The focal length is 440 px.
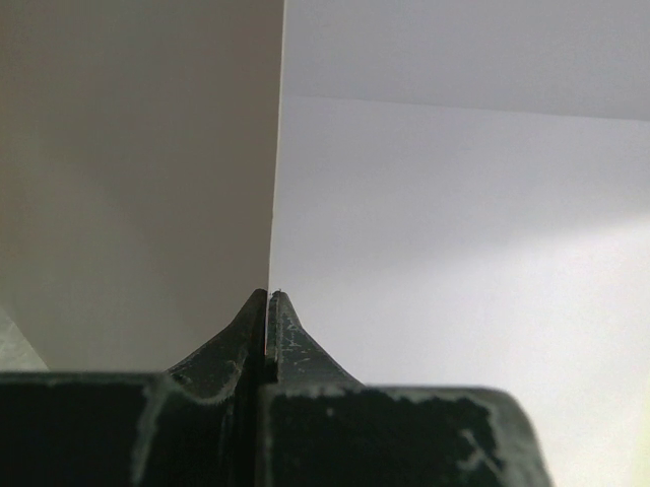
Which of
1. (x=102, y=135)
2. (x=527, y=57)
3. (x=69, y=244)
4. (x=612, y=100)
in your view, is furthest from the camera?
(x=612, y=100)

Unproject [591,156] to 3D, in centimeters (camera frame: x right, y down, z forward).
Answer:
(49.8, -16.3, 86.0)

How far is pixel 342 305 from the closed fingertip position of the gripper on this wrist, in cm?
79.1

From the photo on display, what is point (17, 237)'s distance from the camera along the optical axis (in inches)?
11.72

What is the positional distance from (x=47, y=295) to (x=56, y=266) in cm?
2.4

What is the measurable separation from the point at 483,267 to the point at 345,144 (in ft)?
1.235

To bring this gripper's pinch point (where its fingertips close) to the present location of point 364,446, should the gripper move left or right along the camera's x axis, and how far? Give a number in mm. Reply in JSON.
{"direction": "right", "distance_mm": 21}

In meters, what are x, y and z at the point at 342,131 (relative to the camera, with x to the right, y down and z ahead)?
(0.036, -0.241, 0.950)

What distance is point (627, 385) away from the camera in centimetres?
84.7

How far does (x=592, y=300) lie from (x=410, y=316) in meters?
0.330

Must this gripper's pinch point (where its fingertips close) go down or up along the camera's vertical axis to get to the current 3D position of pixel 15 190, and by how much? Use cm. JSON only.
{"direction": "up", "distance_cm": 5.7}

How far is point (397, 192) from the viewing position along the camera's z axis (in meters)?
0.921

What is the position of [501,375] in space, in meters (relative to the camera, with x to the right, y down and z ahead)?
(0.336, 0.255, 0.866)

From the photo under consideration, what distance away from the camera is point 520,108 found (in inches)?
35.15

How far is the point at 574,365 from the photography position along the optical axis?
2.794ft

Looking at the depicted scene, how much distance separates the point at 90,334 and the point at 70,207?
7.7 cm

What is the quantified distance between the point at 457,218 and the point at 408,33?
0.366 meters

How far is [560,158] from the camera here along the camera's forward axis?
0.869 metres

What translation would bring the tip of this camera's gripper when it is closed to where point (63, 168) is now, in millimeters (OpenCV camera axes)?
(-139, -63, 102)

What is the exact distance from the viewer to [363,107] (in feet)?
3.101

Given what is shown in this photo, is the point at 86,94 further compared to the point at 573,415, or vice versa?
the point at 573,415

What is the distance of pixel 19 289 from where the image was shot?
0.296 meters

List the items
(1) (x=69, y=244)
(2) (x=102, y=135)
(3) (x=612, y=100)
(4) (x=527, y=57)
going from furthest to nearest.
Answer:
(3) (x=612, y=100) → (4) (x=527, y=57) → (1) (x=69, y=244) → (2) (x=102, y=135)

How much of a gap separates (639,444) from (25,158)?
3.615ft

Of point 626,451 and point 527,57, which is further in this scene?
point 626,451

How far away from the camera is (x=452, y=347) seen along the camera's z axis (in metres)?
0.884

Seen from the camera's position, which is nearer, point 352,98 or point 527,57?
point 527,57
